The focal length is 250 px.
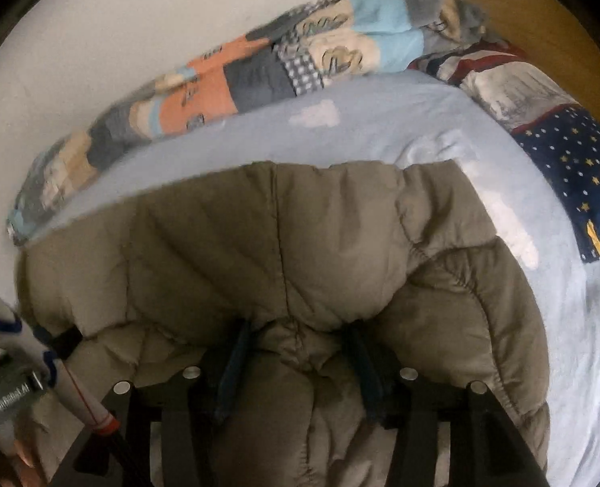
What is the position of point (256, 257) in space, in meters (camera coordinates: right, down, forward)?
(-0.018, 0.006, 0.103)

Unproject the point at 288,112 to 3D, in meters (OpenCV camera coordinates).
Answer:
(-0.020, -0.236, 0.401)

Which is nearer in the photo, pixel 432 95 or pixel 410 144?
pixel 410 144

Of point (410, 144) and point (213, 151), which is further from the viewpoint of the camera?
point (213, 151)

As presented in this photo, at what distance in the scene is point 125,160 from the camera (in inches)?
18.87

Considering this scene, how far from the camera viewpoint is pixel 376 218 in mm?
103

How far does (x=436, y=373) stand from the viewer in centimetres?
7.6

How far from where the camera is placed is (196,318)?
0.105 m

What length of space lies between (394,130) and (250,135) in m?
0.230

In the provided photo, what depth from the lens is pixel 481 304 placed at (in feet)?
0.288

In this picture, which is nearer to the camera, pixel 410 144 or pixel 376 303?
pixel 376 303

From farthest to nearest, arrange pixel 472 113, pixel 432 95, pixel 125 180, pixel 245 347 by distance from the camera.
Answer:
pixel 125 180, pixel 432 95, pixel 472 113, pixel 245 347

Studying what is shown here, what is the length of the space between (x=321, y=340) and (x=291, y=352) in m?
0.014

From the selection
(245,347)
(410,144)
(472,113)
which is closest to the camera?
(245,347)

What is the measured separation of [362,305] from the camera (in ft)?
0.328

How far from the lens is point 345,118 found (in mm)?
360

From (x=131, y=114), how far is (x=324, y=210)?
1.912 feet

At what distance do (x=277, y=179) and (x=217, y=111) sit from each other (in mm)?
413

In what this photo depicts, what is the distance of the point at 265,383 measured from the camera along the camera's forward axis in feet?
0.273

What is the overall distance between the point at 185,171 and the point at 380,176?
0.367 meters

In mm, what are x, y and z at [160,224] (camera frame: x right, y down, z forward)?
(-71, -11, 111)

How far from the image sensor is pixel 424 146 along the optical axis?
0.270m

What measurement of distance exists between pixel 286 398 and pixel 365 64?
53.6cm
